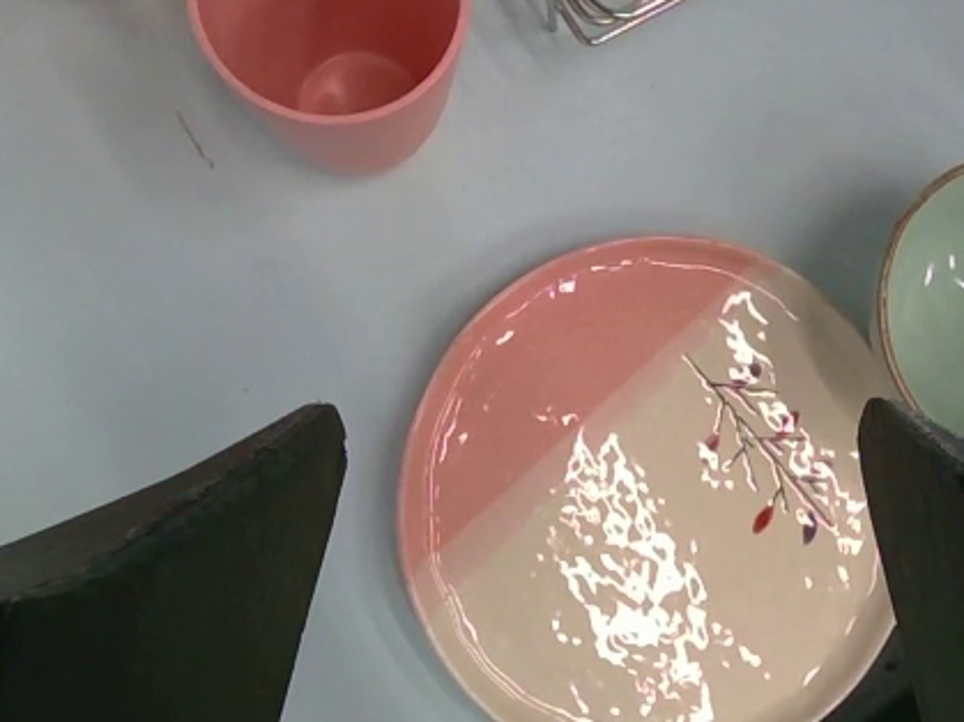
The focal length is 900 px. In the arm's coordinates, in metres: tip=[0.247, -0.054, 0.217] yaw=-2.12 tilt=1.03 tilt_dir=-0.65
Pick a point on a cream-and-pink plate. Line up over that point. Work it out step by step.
Cream-and-pink plate: pixel (638, 548)
Where the gripper would land: (518, 437)
Offset right in the picture ≈ 0.046 m
Offset up in the picture ≈ -0.043 m
Picture right, in the arm's axes = (cos(yaw), sin(yaw)) = (cos(-2.12), sin(-2.12)) = (-0.522, -0.853)
Picture up, in the arm's axes = (-sin(yaw), cos(yaw)) = (0.853, -0.522)
Move = offset right * picture right + offset up * picture up = 0.046 * (-0.522, -0.853) + (-0.043) * (0.853, -0.522) = (-0.061, -0.017) m
New position = tip + move = (0.247, -0.054) + (-0.061, -0.017) = (0.186, -0.071) m
Distance to move = sqrt((-0.061)^2 + (-0.017)^2) = 0.063 m
Lined up before the move (within 0.02 m)? 0.063 >= 0.02, so no
